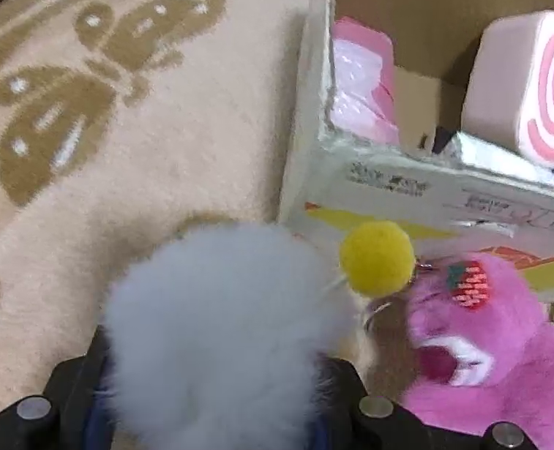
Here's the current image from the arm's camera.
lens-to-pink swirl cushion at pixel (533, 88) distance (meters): 0.185
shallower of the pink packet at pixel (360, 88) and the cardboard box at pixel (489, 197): cardboard box
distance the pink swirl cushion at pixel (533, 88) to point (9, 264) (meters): 0.267
